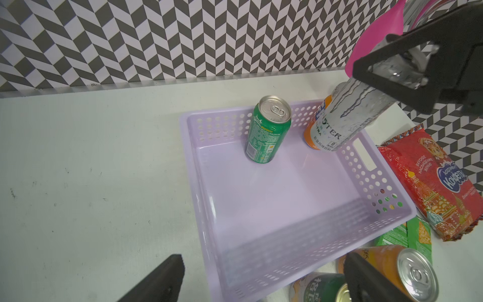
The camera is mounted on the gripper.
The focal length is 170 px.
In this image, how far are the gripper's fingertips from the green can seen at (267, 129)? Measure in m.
0.195 m

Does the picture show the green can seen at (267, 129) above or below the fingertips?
above

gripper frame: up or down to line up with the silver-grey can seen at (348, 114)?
up

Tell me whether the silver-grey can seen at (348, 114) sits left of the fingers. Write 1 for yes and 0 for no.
0

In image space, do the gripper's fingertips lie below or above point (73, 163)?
below

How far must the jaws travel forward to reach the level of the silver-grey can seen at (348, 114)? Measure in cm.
16.0 cm

